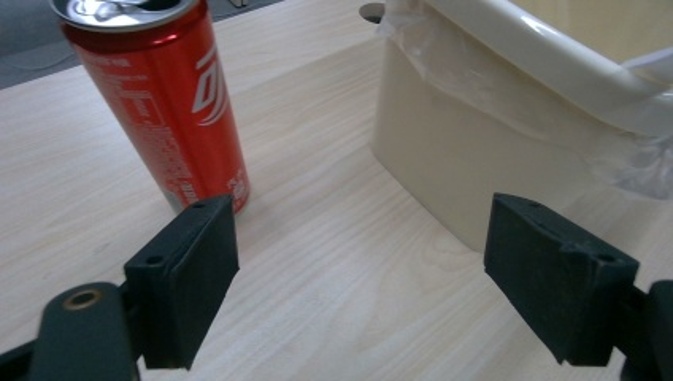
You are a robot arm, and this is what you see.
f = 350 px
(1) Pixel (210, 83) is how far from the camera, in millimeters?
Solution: Roughly 160 millimeters from the viewpoint.
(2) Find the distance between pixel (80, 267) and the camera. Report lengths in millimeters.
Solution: It's roughly 218 millimeters from the lens.
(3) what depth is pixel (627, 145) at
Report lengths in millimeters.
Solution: Pixel (627, 145) sits about 135 millimeters away.
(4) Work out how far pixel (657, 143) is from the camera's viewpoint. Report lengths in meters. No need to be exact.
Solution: That's 0.13 meters.
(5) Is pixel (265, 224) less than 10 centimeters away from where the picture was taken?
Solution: no
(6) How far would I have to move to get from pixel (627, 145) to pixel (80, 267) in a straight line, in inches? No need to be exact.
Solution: My estimate is 12 inches.
